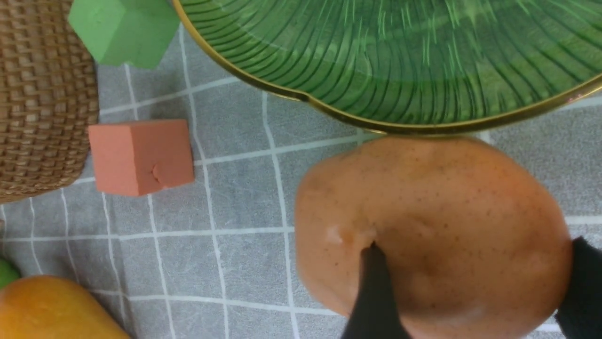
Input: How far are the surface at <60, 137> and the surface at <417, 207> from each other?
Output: roughly 24.1cm
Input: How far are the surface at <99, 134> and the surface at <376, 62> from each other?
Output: roughly 14.6cm
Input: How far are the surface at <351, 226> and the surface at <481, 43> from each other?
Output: roughly 8.1cm
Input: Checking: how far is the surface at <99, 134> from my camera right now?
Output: That's 21.9cm.
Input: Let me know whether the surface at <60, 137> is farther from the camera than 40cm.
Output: No.
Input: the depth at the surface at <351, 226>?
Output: The camera is 12.4cm from the surface at <351, 226>.
